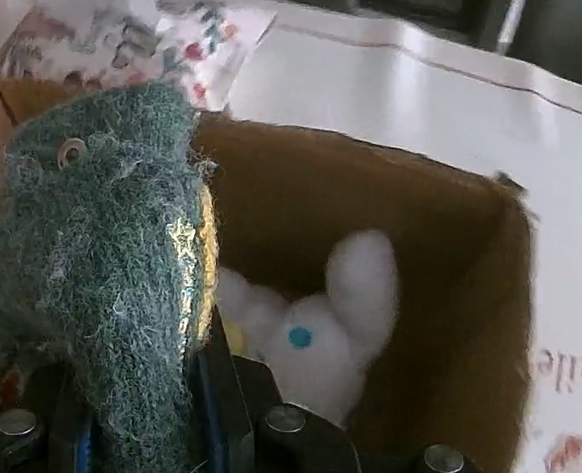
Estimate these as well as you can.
Looking at the spot at pixel <91, 135> and the spot at pixel <240, 31>, the one further back is the spot at pixel <240, 31>.
The distance from the camera to the spot at pixel <538, 140> is 15.2 inches.
Measured from the camera, the spot at pixel <542, 316> is 12.8 inches away.
The camera sees the spot at pixel <556, 431> at a depth of 11.5 inches.
For the spot at pixel <230, 151> versus the spot at pixel <202, 218>, closer to the camera is the spot at pixel <202, 218>.
